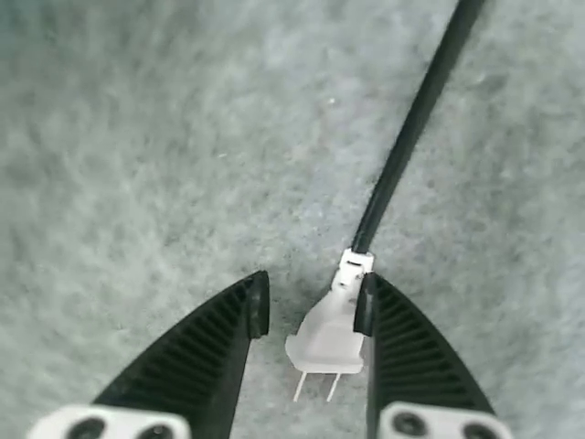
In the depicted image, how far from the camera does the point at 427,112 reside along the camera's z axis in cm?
10.7

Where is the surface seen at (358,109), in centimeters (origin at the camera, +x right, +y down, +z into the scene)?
(1.5, -2.9, 10.7)

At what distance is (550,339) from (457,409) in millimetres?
85

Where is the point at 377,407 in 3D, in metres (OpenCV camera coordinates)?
(0.014, 0.036, 0.079)

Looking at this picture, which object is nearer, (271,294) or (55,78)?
(55,78)

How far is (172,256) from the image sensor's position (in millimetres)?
121

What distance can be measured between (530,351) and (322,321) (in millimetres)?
76

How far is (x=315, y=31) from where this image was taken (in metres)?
0.099

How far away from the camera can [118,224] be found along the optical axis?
117 millimetres

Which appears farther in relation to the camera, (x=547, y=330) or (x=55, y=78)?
(x=547, y=330)

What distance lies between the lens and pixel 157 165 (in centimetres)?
11.0

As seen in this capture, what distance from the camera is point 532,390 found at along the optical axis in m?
0.152

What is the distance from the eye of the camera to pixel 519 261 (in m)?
0.128

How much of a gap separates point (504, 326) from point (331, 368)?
0.060 metres

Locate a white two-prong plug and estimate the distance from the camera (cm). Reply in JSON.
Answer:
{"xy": [328, 343], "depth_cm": 13.0}

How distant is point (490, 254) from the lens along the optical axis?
0.416 ft

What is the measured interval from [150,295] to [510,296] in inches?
4.49
